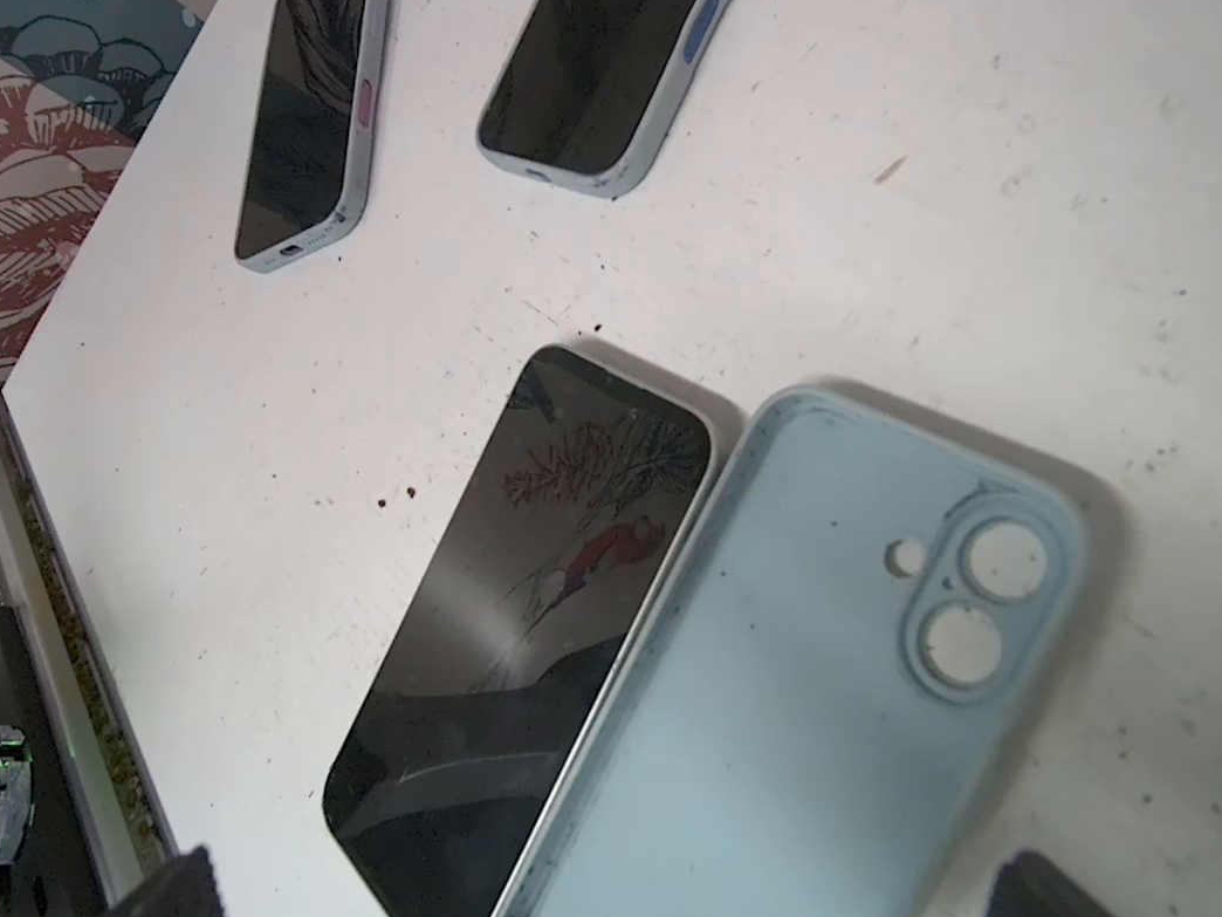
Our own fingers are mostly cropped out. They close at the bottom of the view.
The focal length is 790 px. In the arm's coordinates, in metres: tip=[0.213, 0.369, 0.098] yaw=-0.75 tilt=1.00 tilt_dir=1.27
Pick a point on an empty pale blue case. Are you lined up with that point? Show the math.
Empty pale blue case: at (774, 748)
Going straight down, the gripper lands at: (827, 851)
Gap right in the image ~ -0.010 m
Gap up in the image ~ 0.018 m
Image right, in the arm's axes = (cos(yaw), sin(yaw)) = (cos(-0.75), sin(-0.75)) = (0.732, -0.682)
Image up, in the arm's axes = (-sin(yaw), cos(yaw)) = (0.682, 0.732)
Move = gap right * image right + gap up * image up = -0.010 * (0.732, -0.682) + 0.018 * (0.682, 0.732) = (0.005, 0.020) m
New position = tip + move = (0.213, 0.369) + (0.005, 0.020) = (0.218, 0.389) m
Distance to move = sqrt(0.005**2 + 0.020**2) = 0.021 m
Lined up (within 0.02 m)? 0.021 >= 0.02, so no
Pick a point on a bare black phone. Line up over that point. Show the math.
Bare black phone: at (521, 652)
Going straight down, the gripper lands at: (827, 851)
Gap right in the image ~ -0.075 m
Gap up in the image ~ 0.042 m
Image right, in the arm's axes = (cos(yaw), sin(yaw)) = (cos(-0.75), sin(-0.75)) = (0.732, -0.682)
Image up, in the arm's axes = (-sin(yaw), cos(yaw)) = (0.682, 0.732)
Move = gap right * image right + gap up * image up = -0.075 * (0.732, -0.682) + 0.042 * (0.682, 0.732) = (-0.026, 0.082) m
New position = tip + move = (0.213, 0.369) + (-0.026, 0.082) = (0.187, 0.451) m
Distance to move = sqrt((-0.026)**2 + 0.082**2) = 0.086 m
Lined up already (within 0.02 m)? 0.086 >= 0.02, so no
